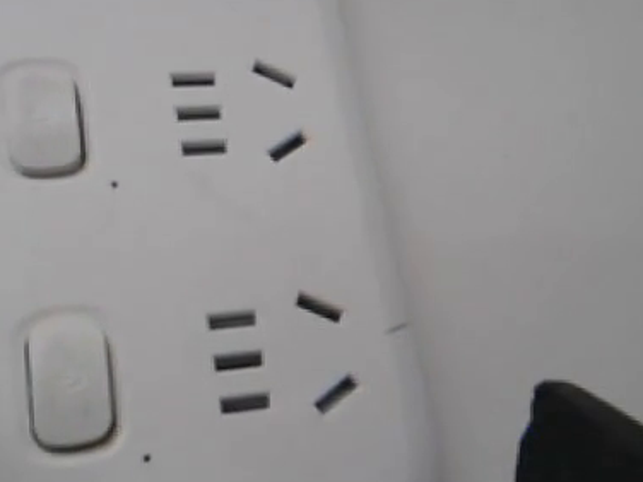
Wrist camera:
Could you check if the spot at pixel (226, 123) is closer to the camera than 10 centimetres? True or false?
False

